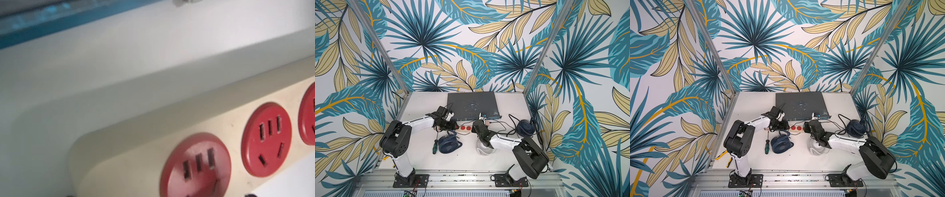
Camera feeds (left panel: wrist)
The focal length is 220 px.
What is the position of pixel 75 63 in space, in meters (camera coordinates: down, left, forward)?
(-0.014, 0.036, 0.097)

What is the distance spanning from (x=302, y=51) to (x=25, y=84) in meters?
0.186

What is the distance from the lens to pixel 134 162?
0.086m

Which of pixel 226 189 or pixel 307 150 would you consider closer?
pixel 226 189

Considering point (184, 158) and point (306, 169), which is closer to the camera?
point (184, 158)

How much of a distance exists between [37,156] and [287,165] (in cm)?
13.1

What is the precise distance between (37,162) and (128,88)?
0.159 feet

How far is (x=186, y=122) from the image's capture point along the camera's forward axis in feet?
0.327

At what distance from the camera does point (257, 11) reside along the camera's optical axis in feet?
0.461

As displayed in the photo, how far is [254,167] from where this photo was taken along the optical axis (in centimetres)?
11.5

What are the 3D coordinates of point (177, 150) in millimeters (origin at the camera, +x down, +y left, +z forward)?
(19, -8, 93)

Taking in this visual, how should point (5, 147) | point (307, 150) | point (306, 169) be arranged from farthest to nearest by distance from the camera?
1. point (306, 169)
2. point (307, 150)
3. point (5, 147)

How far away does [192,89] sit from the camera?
12.8 centimetres

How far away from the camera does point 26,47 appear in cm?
8.7

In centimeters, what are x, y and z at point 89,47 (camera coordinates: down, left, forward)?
(-2.1, 3.0, 9.8)

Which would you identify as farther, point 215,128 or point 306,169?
point 306,169

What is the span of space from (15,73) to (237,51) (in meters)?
0.119

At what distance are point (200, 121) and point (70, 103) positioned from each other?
0.188 feet

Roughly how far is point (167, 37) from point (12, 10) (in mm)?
77

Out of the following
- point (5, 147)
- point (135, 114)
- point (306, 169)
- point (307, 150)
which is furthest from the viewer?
point (306, 169)

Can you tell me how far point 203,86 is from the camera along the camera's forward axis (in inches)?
5.16

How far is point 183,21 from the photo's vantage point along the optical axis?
0.384 ft

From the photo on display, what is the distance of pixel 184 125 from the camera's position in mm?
97
